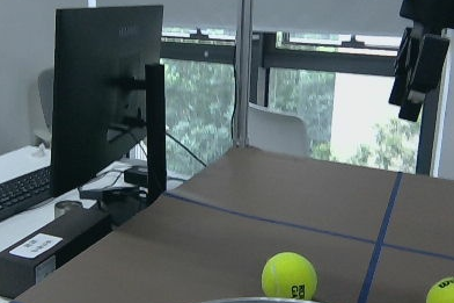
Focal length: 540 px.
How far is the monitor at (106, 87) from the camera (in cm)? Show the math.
Physical size ≈ 31.4 cm
Edges: (105, 7), (108, 165)
Apparent size = √((108 - 105)² + (165 - 7)²) = 158 px
Distance = focal length · physical size / apparent size = 540 · 31.4 / 158 = 107.3 cm
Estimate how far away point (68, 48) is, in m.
0.889
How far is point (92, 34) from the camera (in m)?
0.959
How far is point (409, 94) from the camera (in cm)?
60.8
